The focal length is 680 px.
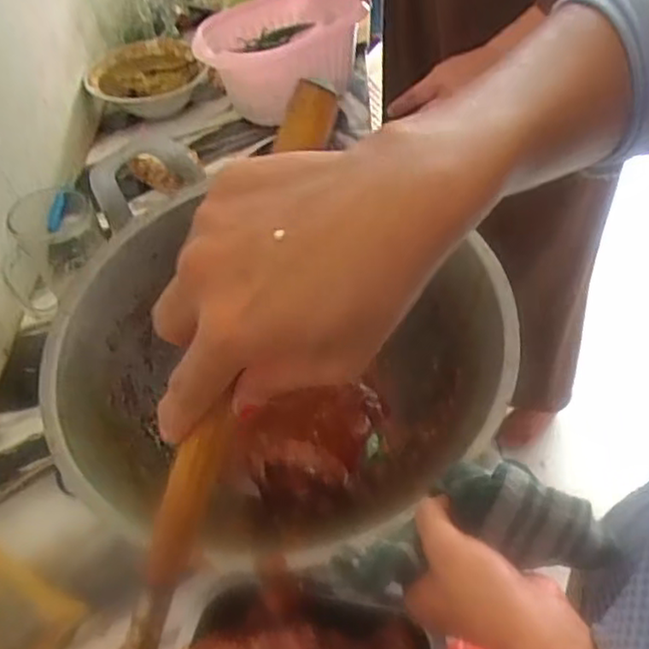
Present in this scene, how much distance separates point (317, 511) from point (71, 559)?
19.7cm

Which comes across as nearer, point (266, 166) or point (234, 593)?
point (266, 166)

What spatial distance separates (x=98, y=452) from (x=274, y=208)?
1.146 feet

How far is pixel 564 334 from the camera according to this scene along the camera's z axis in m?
1.22

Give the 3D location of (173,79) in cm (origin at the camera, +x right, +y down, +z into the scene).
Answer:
(-19.8, -33.0, 98.8)

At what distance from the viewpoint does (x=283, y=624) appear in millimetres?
458

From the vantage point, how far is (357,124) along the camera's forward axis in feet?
3.17

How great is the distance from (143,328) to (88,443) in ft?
0.42

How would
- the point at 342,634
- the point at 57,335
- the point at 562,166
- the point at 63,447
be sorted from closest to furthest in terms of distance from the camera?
the point at 562,166
the point at 342,634
the point at 63,447
the point at 57,335

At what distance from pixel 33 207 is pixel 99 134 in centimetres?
28.5

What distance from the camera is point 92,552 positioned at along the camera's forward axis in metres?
0.56

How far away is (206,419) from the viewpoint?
0.29 metres

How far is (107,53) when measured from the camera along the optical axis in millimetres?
990

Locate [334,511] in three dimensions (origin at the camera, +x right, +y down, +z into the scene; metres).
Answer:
(0.009, 0.150, 0.537)

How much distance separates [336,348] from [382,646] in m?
0.27

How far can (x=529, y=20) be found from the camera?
2.230 ft

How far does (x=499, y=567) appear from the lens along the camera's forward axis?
343 mm

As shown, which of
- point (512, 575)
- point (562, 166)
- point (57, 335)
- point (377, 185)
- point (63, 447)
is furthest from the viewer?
point (57, 335)

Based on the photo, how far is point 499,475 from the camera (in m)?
0.39

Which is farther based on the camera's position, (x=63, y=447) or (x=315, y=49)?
(x=315, y=49)

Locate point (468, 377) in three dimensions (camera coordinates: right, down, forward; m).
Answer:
(0.130, 0.048, 0.592)
